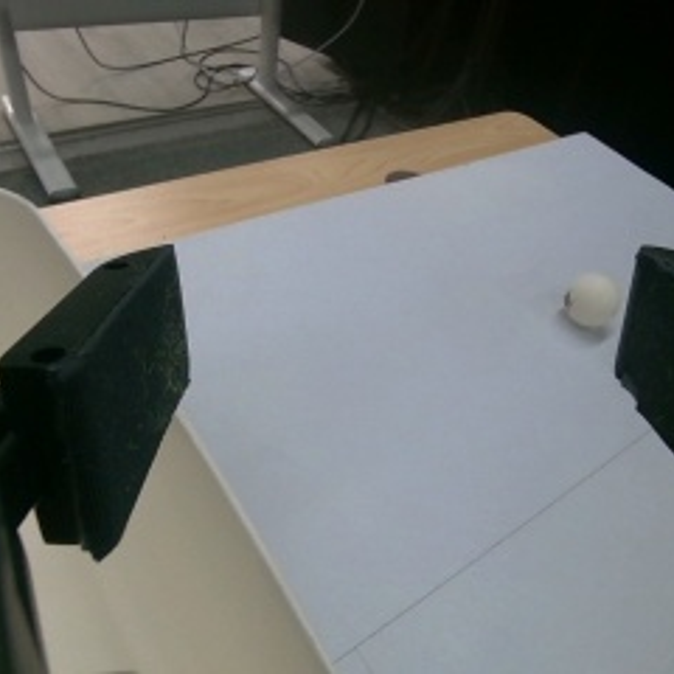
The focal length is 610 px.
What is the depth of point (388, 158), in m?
0.63
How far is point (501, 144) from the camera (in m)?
0.70
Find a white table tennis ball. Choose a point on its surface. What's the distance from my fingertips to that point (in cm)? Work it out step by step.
Where the fingertips would meet: pixel (391, 310), depth ~ 10.8 cm
White table tennis ball: pixel (593, 296), depth ~ 43.3 cm
Forward = object depth - fingertip depth = 43.3 - 10.8 = 32.5 cm
Right of the fingertips ~ 15.8 cm
Down from the fingertips ~ -2.4 cm
Total distance = sqrt(forward**2 + right**2 + down**2) = sqrt(32.5**2 + 15.8**2 + (-2.4)**2) = 36.2 cm
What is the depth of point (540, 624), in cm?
29.3
